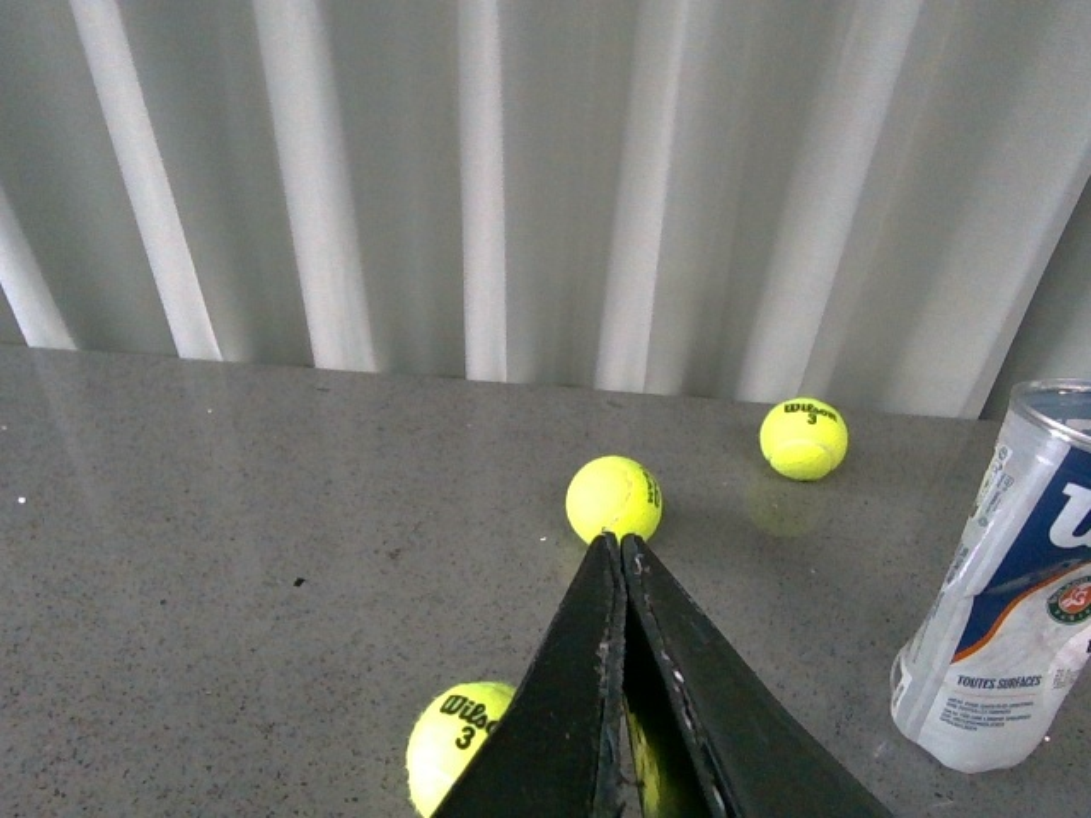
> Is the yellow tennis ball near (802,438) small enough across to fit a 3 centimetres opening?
nope
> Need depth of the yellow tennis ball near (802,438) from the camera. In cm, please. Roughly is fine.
about 54 centimetres
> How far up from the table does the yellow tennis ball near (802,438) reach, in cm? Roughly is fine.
about 6 centimetres
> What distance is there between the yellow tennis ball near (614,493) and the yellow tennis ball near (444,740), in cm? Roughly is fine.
about 21 centimetres
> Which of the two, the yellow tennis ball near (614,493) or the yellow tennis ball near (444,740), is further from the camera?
the yellow tennis ball near (614,493)
